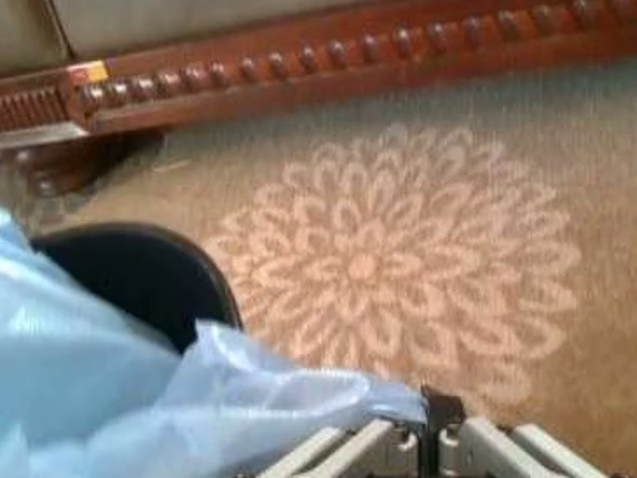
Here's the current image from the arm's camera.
Q1. Find the distance between point (61,74) and the camera. Report lengths in centimetres. Use a full sentence.
A1. The range from the camera to point (61,74) is 79.6 centimeters.

Q2. which is deeper point (220,201) or point (335,321)
Use a full sentence.
A2. In terms of distance to the camera, between point (220,201) and point (335,321) the larger belongs to point (220,201).

Q3. Where along the depth axis is point (285,133), counting from the camera? Report lengths in centimetres. Use a full sentence.
A3. Looking through the camera, point (285,133) is about 85.9 centimeters away.

